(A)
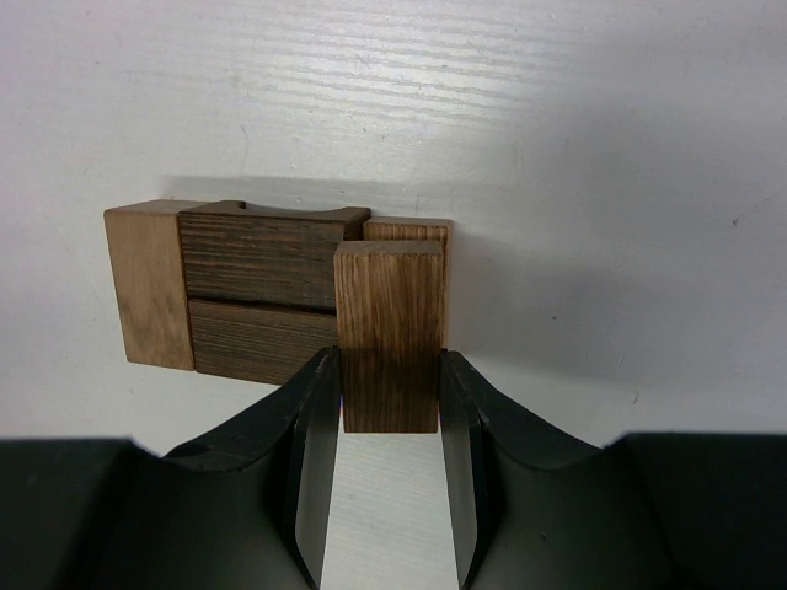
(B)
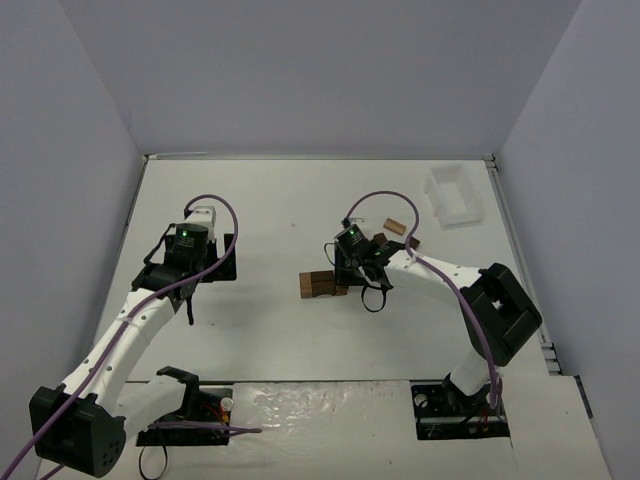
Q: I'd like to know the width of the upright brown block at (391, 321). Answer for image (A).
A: roughly 3.1 cm
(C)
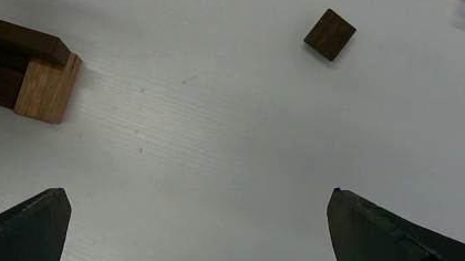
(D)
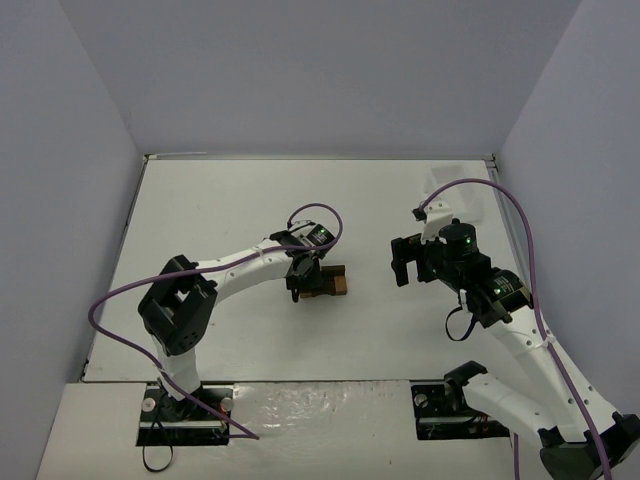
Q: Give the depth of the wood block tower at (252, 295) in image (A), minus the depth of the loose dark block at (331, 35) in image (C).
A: -19.2 cm
